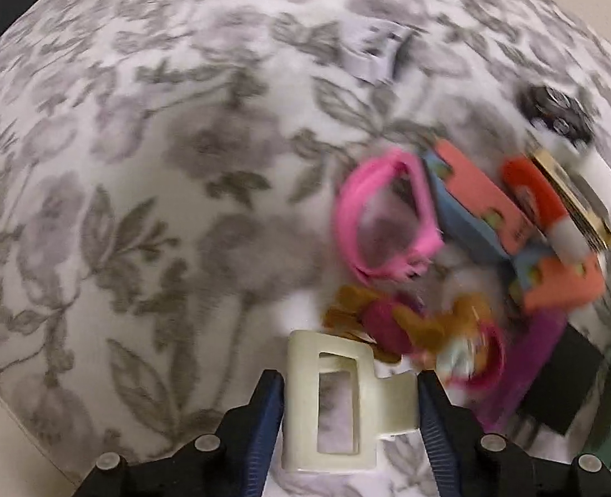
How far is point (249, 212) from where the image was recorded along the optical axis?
177mm

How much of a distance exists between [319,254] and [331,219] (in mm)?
20

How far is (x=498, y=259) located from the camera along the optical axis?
6.15 inches

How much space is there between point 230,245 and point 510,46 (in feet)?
0.964

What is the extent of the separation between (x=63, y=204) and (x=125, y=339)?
0.104m

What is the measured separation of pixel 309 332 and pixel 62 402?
0.512 ft

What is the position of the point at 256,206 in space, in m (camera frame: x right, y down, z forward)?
(-0.026, -0.022, 0.178)

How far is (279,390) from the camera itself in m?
0.104

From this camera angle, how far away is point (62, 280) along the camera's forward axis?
0.549 ft

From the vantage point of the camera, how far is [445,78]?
0.697 ft

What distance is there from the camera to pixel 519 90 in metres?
0.214

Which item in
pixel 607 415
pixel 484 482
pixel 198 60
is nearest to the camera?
pixel 484 482

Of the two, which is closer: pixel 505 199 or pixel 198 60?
pixel 505 199

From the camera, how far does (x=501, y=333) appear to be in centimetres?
15.6

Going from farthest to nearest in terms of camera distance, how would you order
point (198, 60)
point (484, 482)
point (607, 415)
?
point (198, 60) > point (607, 415) > point (484, 482)

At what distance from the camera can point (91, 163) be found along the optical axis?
0.627ft

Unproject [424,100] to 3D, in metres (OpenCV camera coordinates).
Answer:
(0.076, -0.101, 0.204)

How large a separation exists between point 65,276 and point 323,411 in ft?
0.548

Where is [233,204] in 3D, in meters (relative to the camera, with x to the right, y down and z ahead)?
(-0.039, -0.024, 0.179)

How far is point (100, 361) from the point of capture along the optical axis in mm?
153

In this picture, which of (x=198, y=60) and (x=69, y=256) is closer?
(x=69, y=256)

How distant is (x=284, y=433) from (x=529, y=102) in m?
0.260
